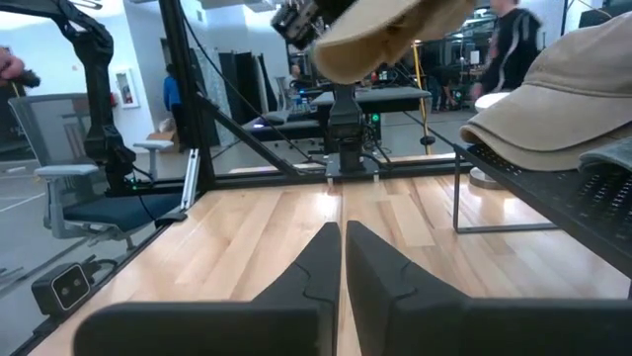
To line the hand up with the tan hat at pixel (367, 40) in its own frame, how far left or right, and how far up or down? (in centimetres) right by 3.8 centimetres, up by 7.4 centimetres
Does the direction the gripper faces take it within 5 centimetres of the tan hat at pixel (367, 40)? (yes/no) no
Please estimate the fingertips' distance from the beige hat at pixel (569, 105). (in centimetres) about 34.1 centimetres
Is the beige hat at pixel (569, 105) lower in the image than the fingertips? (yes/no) no
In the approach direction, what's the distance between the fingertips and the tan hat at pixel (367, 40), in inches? about 8.6 inches
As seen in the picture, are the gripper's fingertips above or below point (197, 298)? above
